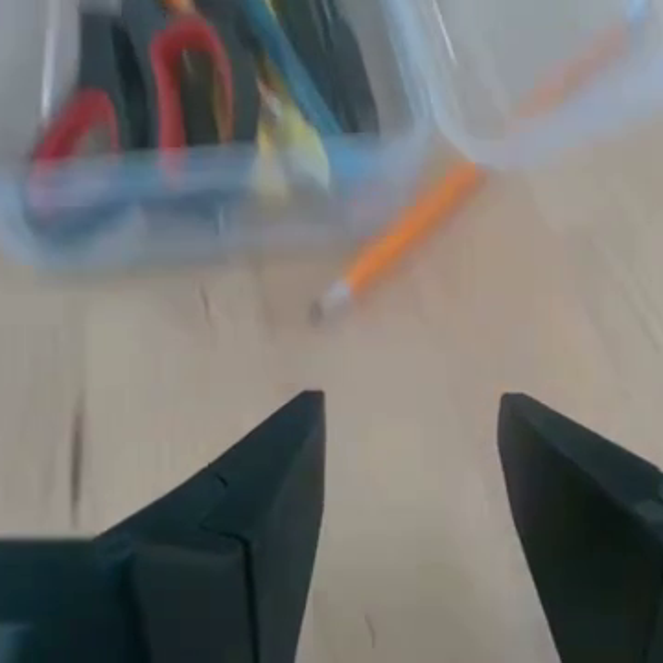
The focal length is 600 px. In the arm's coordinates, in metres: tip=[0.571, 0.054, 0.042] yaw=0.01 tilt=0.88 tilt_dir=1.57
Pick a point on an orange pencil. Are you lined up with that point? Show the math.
Orange pencil: at (402, 232)
Going straight down, the gripper lands at: (394, 495)
Gap right in the picture: about 0.005 m
Gap up in the picture: about 0.078 m
Picture right, in the arm's axes = (cos(yaw), sin(yaw)) = (cos(0.01), sin(0.01)) = (1.000, 0.010)
Picture up, in the arm's axes = (-sin(yaw), cos(yaw)) = (-0.010, 1.000)
Move = gap right * picture right + gap up * picture up = 0.005 * (1.000, 0.010) + 0.078 * (-0.010, 1.000) = (0.004, 0.078) m
Goal = tip + move = (0.571, 0.054) + (0.004, 0.078) = (0.575, 0.132) m
Length of the move = sqrt(0.004^2 + 0.078^2) = 0.078 m
Lined up (within 0.02 m)? 0.078 >= 0.02, so no
